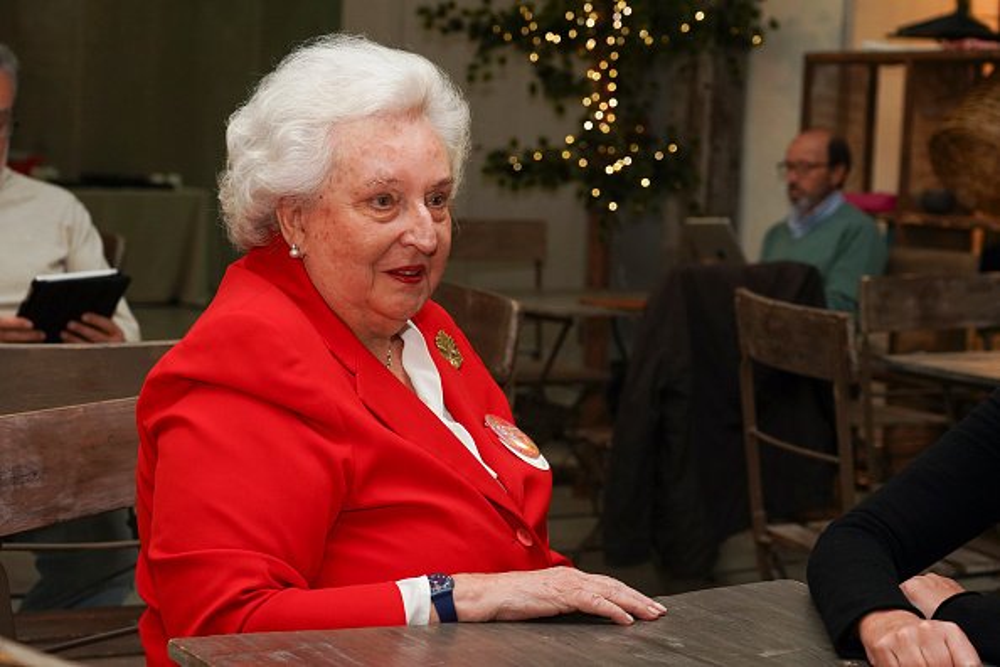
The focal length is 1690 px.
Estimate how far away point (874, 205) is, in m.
7.582
